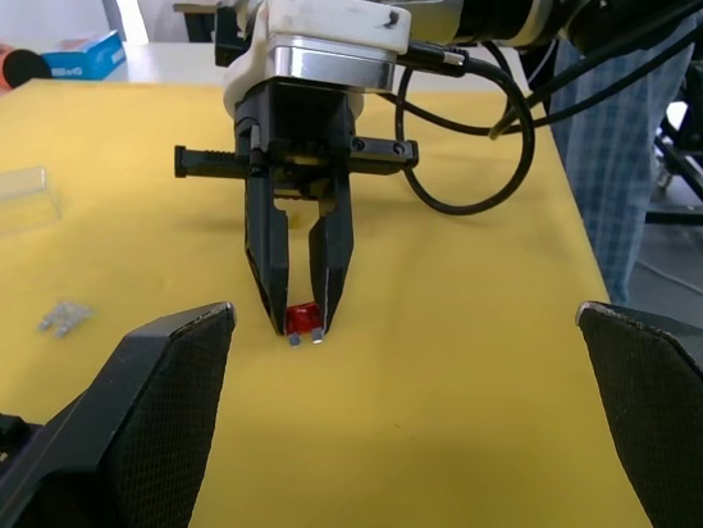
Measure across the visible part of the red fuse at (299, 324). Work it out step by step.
True size ≈ 1.5 cm
Endpoints: (286, 326), (320, 322)
Apparent size = √((320 - 286)² + (326 - 322)²) = 34 px
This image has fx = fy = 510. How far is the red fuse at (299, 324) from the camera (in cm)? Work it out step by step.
Distance from the camera = focal length · true size / apparent size = 510 · 1.5 / 34 = 22.5 cm
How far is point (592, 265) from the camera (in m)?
0.263
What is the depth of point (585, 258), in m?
0.268
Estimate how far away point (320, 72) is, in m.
0.173
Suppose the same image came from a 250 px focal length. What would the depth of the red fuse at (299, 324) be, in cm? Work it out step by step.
Distance from the camera = focal length · true size / apparent size = 250 · 1.5 / 34 = 11.0 cm
